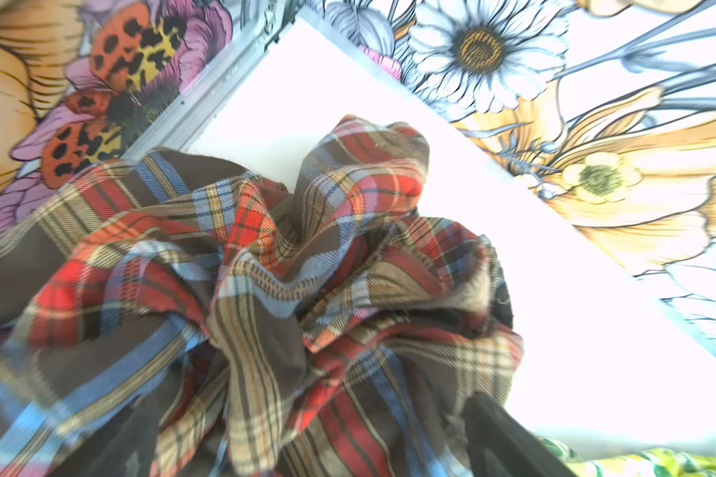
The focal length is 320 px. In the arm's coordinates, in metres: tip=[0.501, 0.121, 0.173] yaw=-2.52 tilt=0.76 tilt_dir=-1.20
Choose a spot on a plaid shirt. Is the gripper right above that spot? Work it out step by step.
Plaid shirt: at (306, 319)
Going straight down, the gripper lands at: (289, 392)
Error right in the picture ≈ 0.006 m
Error up in the picture ≈ 0.026 m
Picture right, in the arm's axes = (cos(yaw), sin(yaw)) = (cos(-2.52), sin(-2.52)) = (-0.813, -0.582)
Picture up, in the arm's axes = (-sin(yaw), cos(yaw)) = (0.582, -0.813)
Move = error right * picture right + error up * picture up = 0.006 * (-0.813, -0.582) + 0.026 * (0.582, -0.813) = (0.010, -0.025) m
New position = tip + move = (0.501, 0.121) + (0.010, -0.025) = (0.511, 0.096) m
Length of the move = sqrt(0.010^2 + (-0.025)^2) = 0.027 m
Lined up (within 0.02 m)? 0.027 >= 0.02, so no
